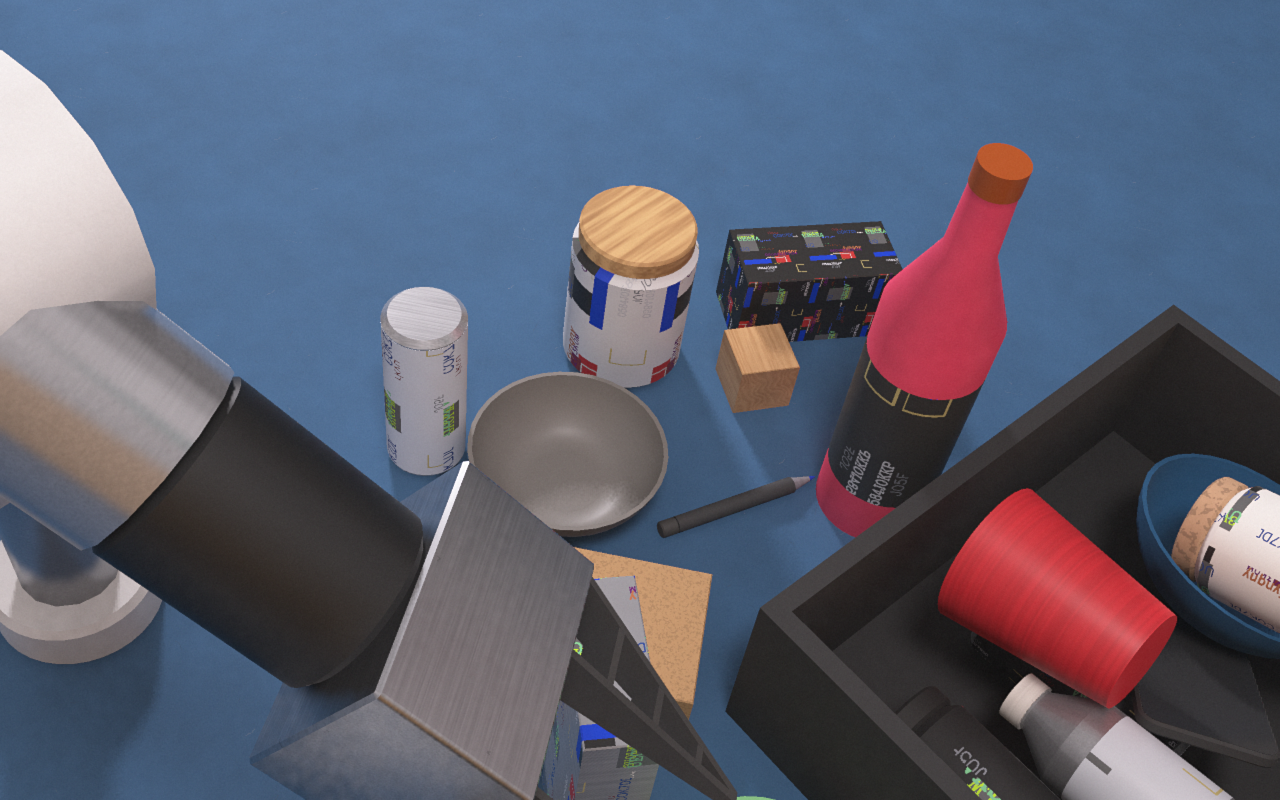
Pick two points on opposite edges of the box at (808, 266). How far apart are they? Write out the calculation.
Physical size: about 8.6 cm
Edge pixels: (806, 225), (812, 339)
Size in pixels = sqrt((812 - 806)^2 + (339 - 225)^2) = 114 px
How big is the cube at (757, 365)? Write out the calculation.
Physical size: about 5.9 cm
Edge pixels: (752, 327), (763, 408)
Size in pixels = sqrt((763 - 752)^2 + (408 - 327)^2) = 82 px
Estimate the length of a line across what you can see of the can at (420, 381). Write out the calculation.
Physical size: about 5.1 cm
Edge pixels: (384, 381), (466, 381)
Size in pixels = 466 - 384 = 82 px
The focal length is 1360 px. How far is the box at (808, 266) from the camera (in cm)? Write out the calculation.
Depth = focal length * physical size / size in pixels = 1360 * 8.6 / 114 = 102.6 cm
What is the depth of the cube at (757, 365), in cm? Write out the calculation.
Depth = focal length * physical size / size in pixels = 1360 * 5.9 / 82 = 97.9 cm
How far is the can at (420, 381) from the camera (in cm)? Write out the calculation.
Depth = focal length * physical size / size in pixels = 1360 * 5.1 / 82 = 84.6 cm
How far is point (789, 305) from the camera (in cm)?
99.9
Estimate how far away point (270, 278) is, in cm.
101.6
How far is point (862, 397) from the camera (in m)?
0.842
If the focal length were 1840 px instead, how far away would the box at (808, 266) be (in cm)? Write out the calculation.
Depth = focal length * physical size / size in pixels = 1840 * 8.6 / 114 = 138.8 cm
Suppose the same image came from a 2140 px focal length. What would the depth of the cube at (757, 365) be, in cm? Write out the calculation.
Depth = focal length * physical size / size in pixels = 2140 * 5.9 / 82 = 154.0 cm
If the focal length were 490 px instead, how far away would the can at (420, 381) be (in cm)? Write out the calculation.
Depth = focal length * physical size / size in pixels = 490 * 5.1 / 82 = 30.5 cm
